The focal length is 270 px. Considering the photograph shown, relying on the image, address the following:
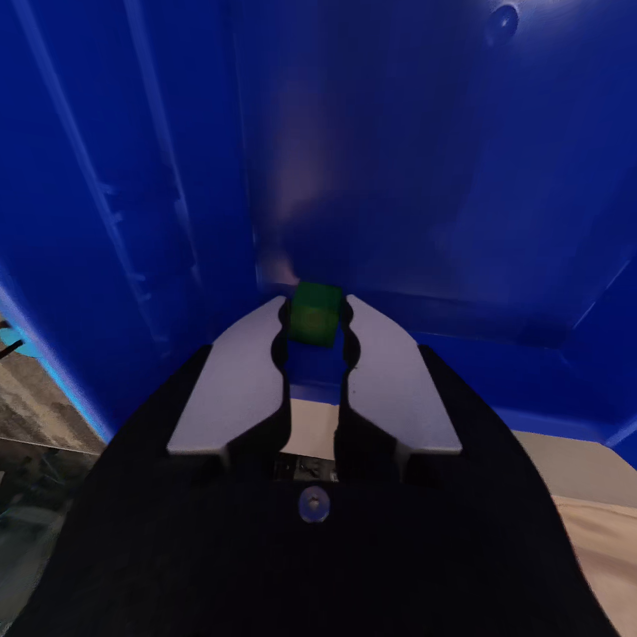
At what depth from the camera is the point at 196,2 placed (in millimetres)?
80

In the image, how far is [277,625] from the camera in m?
0.037

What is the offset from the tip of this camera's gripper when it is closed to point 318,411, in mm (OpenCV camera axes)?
(2, 90, 88)

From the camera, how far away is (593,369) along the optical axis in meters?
0.139

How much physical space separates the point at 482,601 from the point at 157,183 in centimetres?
11.4

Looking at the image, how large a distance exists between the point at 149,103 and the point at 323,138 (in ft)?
0.219

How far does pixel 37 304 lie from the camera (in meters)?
0.055

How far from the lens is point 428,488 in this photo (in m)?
0.051

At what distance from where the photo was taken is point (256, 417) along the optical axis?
0.068 meters

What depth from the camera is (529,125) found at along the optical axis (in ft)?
0.339

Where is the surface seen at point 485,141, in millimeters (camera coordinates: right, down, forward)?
(67, -72, 108)

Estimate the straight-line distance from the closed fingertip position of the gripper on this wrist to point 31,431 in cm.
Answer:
311.5

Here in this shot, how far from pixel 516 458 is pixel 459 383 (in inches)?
0.89

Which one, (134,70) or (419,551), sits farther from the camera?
(134,70)

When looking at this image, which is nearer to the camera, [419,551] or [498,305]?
[419,551]

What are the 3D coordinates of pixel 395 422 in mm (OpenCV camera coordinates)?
(20, 26, 68)

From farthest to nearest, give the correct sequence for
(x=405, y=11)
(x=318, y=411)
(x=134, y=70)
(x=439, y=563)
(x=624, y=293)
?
(x=318, y=411), (x=624, y=293), (x=405, y=11), (x=134, y=70), (x=439, y=563)

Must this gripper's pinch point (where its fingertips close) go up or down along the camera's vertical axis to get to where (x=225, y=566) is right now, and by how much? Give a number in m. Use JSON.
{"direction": "down", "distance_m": 0.048}

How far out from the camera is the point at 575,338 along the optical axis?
15.0 cm

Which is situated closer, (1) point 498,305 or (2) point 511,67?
(2) point 511,67

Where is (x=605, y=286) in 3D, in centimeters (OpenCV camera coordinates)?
(14.5, -1.6, 13.5)

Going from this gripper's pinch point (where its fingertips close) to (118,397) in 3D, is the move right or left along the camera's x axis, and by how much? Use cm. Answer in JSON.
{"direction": "left", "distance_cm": 5.8}

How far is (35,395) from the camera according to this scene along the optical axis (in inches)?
69.24

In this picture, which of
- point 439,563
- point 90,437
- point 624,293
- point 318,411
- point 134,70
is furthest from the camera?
point 90,437

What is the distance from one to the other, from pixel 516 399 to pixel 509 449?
0.090m

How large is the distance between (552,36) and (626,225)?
0.084m

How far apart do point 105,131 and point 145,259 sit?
31 millimetres
